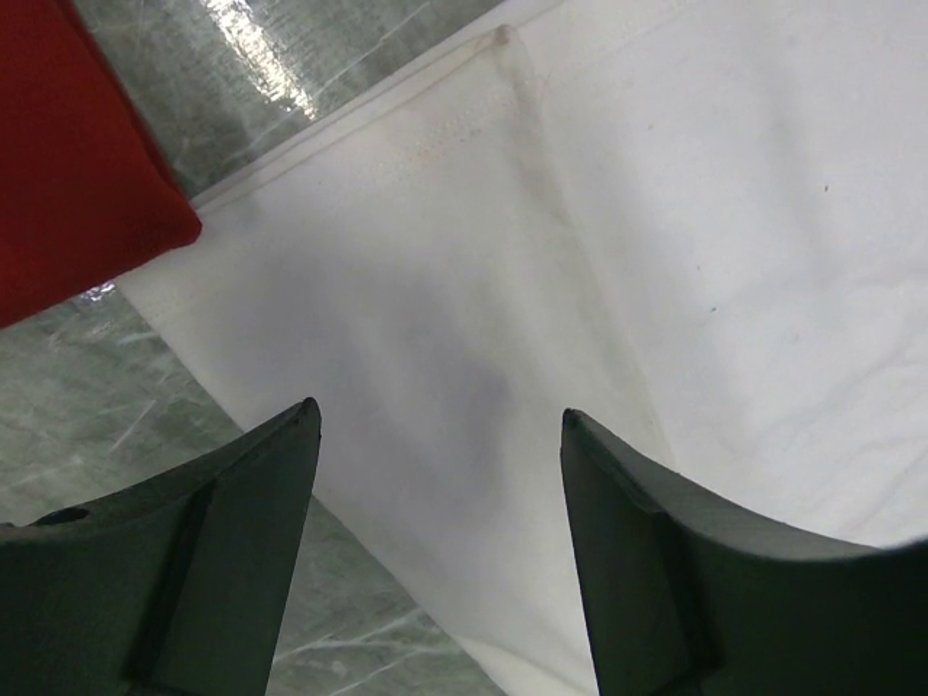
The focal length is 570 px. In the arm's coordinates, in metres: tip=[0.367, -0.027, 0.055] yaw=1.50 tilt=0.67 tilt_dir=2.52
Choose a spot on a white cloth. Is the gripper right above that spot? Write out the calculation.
White cloth: at (640, 213)
Going straight down, the gripper lands at: (395, 368)
Offset right in the image ≈ 0.089 m
Offset up in the image ≈ 0.048 m
Image right, in the arm's axes = (cos(yaw), sin(yaw)) = (cos(1.50), sin(1.50)) = (0.071, 0.997)
Image up, in the arm's axes = (-sin(yaw), cos(yaw)) = (-0.997, 0.071)
Move = offset right × image right + offset up × image up = 0.089 × (0.071, 0.997) + 0.048 × (-0.997, 0.071) = (-0.042, 0.092) m
Target = tip + move = (0.367, -0.027) + (-0.042, 0.092) = (0.325, 0.065) m
Distance to move = √((-0.042)² + 0.092²) = 0.101 m
Lined up (within 0.02 m)? 0.101 ≥ 0.02, so no
